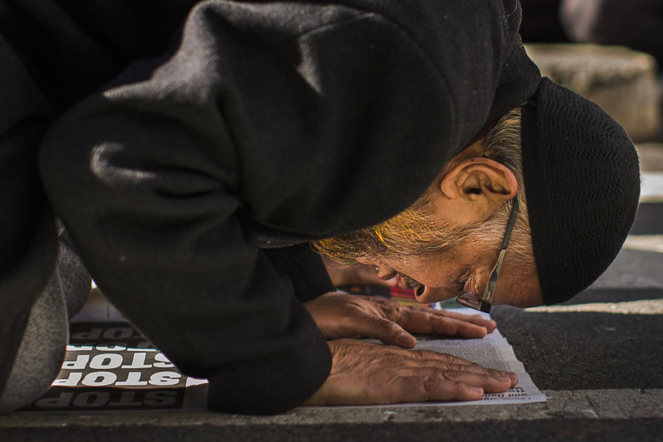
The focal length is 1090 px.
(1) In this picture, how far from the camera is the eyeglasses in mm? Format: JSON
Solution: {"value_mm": 1070}
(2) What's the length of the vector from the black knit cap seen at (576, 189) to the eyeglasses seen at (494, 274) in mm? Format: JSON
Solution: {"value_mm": 129}
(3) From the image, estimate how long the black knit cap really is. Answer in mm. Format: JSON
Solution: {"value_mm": 184}
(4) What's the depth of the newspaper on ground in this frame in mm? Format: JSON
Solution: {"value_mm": 998}
